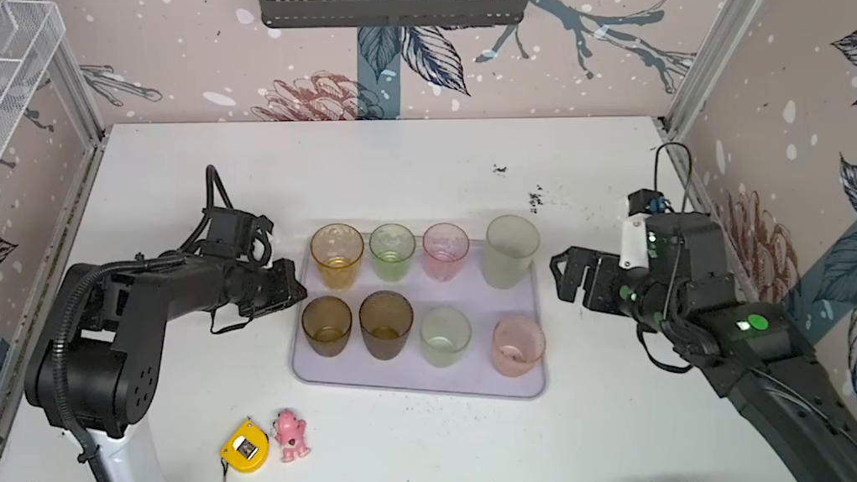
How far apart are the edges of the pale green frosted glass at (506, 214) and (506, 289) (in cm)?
13.8
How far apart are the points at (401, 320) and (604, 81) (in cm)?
66.9
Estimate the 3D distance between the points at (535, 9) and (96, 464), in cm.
94.5
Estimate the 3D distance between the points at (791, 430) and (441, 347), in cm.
49.9
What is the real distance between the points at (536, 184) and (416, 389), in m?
0.46
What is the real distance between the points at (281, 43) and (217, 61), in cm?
12.9
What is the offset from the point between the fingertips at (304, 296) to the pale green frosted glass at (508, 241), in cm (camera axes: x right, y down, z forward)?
31.5, -9.3, -5.2
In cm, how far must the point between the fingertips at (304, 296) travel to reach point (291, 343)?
8.5
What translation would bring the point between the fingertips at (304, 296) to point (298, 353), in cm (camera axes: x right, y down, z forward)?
-0.3, 7.4, -6.8
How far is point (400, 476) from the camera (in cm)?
81.6
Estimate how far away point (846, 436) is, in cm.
45.9
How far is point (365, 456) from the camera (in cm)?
82.8
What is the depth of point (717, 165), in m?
1.13
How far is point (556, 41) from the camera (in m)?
1.13
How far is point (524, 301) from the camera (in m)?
0.98
